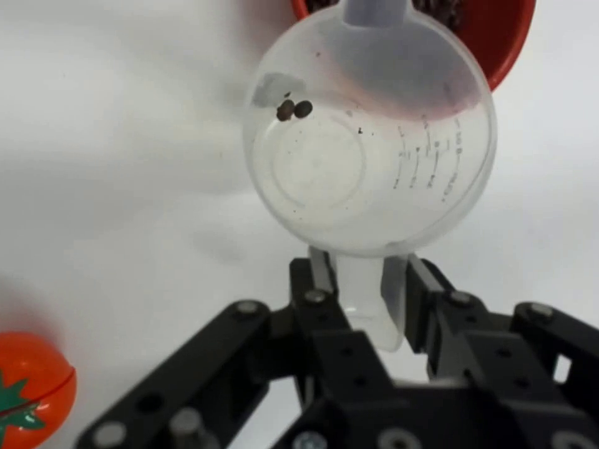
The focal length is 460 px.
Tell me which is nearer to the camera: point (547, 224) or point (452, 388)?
point (452, 388)

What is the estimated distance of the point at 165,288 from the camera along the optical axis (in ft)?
0.89

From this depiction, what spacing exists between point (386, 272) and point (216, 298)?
5.97 inches

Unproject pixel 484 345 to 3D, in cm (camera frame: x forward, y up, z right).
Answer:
(10.4, -2.7, 4.1)

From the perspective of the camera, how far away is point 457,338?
0.372 feet

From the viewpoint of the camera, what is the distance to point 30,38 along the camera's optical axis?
23.1 cm

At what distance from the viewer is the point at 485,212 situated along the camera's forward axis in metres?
0.37

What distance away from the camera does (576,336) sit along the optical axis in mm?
115

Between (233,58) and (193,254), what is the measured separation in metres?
0.12

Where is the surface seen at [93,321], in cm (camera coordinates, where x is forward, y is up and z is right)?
(25.6, -5.6, -11.8)

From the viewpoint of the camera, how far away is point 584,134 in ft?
1.34

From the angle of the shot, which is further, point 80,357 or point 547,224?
point 547,224

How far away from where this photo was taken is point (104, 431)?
0.08m

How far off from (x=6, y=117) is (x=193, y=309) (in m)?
0.15

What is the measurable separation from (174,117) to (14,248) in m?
0.11

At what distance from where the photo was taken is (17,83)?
0.755ft

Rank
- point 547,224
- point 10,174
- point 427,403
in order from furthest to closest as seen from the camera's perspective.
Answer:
point 547,224
point 10,174
point 427,403

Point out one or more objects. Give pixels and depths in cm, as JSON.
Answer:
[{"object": "bowl there", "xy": [508, 46], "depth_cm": 26.9}]
